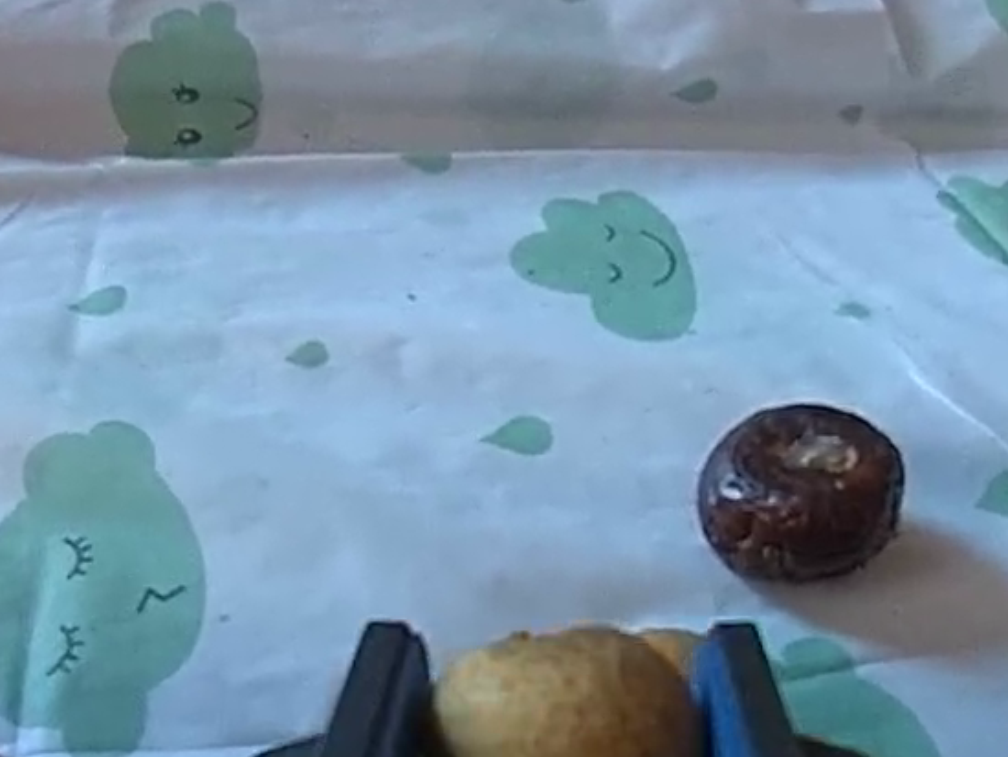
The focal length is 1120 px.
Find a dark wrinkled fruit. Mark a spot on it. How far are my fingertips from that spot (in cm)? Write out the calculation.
Where the fingertips would meet: pixel (556, 667), depth ≈ 13.1 cm
Dark wrinkled fruit: pixel (798, 492), depth ≈ 18.7 cm
Forward = object depth - fingertip depth = 18.7 - 13.1 = 5.6 cm
Right of the fingertips ≈ 4.1 cm
Down from the fingertips ≈ -1.5 cm
Straight-line distance = √(forward² + right² + down²) = √(5.6² + 4.1² + (-1.5)²) = 7.1 cm
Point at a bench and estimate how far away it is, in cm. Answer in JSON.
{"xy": [317, 296], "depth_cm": 25.2}
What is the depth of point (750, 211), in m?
0.299
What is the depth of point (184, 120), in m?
0.295
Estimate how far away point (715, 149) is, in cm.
32.6
